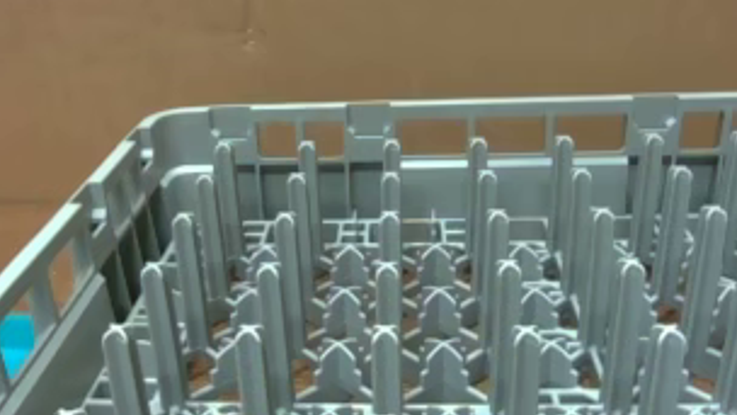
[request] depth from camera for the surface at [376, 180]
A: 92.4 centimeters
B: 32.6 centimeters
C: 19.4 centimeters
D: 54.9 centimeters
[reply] D
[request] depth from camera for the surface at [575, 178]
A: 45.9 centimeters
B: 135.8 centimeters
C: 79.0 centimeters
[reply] A
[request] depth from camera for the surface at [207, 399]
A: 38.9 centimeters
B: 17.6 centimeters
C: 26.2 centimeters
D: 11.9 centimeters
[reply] A
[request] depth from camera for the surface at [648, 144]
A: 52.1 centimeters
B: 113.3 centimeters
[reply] A
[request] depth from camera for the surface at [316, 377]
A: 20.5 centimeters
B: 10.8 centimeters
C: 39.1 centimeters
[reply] C
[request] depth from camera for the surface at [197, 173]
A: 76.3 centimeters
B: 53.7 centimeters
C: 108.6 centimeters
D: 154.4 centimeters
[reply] B
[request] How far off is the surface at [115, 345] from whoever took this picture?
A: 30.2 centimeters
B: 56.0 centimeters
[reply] A
